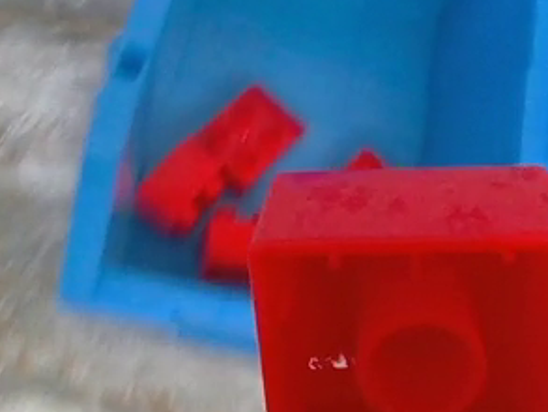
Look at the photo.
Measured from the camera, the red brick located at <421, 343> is 6.6 cm away.
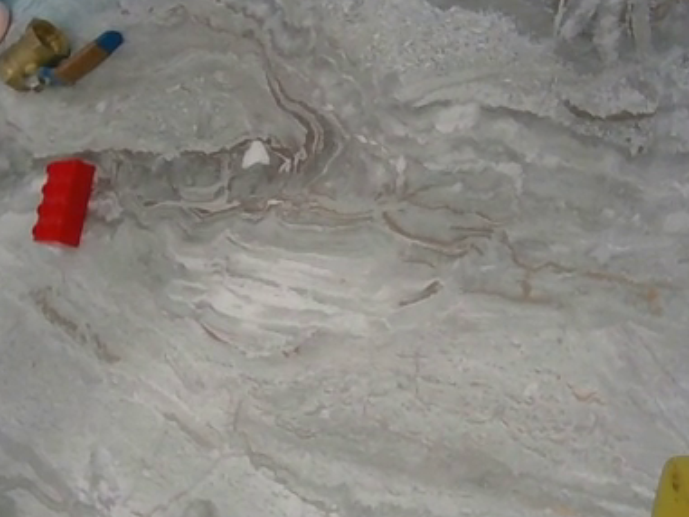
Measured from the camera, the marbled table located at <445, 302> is 34.3 cm away.
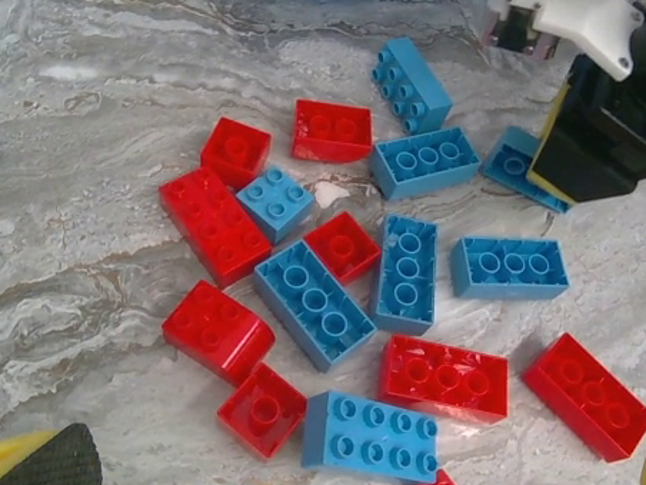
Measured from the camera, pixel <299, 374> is 29.1 cm away.
